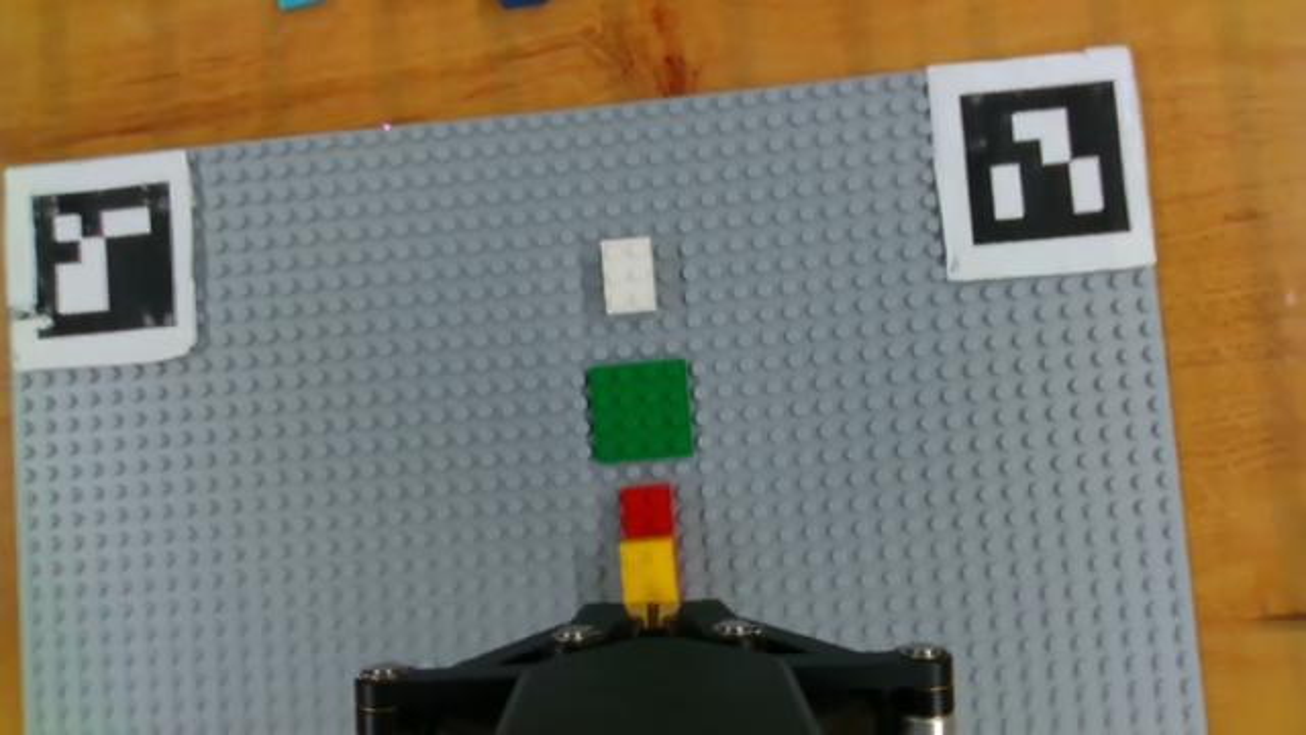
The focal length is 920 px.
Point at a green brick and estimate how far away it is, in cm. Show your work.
Location: (641, 419)
Endpoints: (593, 415), (688, 407)
Apparent span = sqrt((688 - 593)^2 + (415 - 407)^2) = 95 px
Real span ≈ 3.1 cm
Depth = focal length * real span / apparent span = 920 * 3.1 / 95 = 30.0 cm
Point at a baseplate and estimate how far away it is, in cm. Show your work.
Location: (319, 493)
Endpoints: (17, 405), (1168, 402)
Apparent span = sqrt((1168 - 17)^2 + (405 - 402)^2) = 1151 px
Real span ≈ 37.8 cm
Depth = focal length * real span / apparent span = 920 * 37.8 / 1151 = 30.2 cm
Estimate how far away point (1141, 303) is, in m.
0.293
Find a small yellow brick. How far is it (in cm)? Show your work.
Location: (649, 582)
Endpoints: (623, 573), (674, 569)
Apparent span = sqrt((674 - 623)^2 + (573 - 569)^2) = 51 px
Real span ≈ 1.6 cm
Depth = focal length * real span / apparent span = 920 * 1.6 / 51 = 28.9 cm
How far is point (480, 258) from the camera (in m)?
0.307
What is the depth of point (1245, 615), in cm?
28.6
